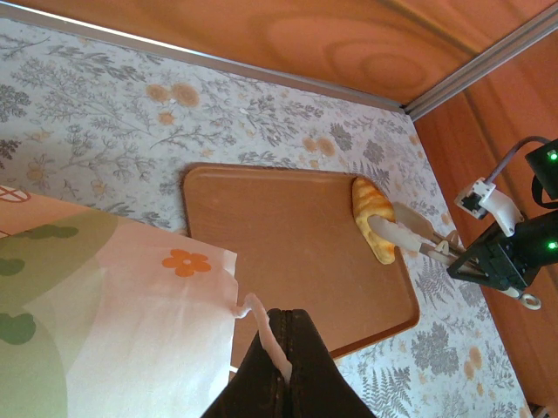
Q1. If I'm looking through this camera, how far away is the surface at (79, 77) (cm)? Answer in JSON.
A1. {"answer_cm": 39.6}

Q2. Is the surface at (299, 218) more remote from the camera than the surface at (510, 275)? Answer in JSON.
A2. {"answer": true}

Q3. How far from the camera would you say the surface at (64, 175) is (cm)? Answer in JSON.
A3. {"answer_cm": 34.6}

